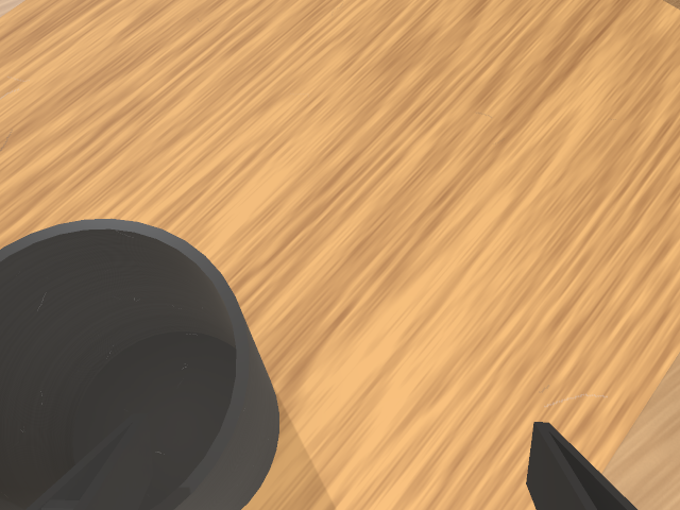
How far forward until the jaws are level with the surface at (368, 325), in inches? 4.6 inches
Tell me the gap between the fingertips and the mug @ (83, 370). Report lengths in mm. 132 millimetres
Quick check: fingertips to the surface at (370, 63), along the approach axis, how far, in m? 0.205 metres
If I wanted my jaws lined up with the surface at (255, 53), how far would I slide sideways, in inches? left by 1.7 inches
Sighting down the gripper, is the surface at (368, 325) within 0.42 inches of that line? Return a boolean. false
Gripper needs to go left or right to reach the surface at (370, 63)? right
